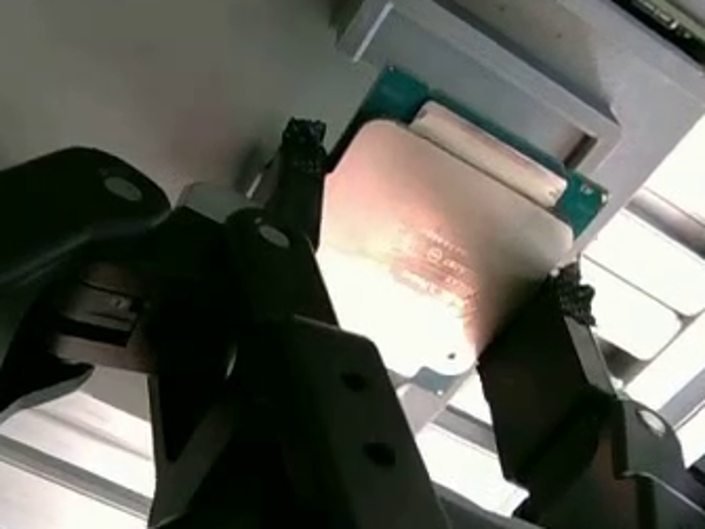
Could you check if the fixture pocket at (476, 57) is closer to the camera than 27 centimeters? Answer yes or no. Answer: Yes.
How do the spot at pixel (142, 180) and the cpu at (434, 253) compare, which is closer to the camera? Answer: It's the spot at pixel (142, 180).
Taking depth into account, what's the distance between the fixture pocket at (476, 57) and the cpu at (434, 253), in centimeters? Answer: Straight line: 4.2 centimeters.
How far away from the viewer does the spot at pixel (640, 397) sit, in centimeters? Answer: I'd estimate 22.6 centimeters.
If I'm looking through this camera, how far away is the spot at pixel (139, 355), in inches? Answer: Estimated at 4.3 inches.
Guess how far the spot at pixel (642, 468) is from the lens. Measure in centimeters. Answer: The depth is 10.4 centimeters.
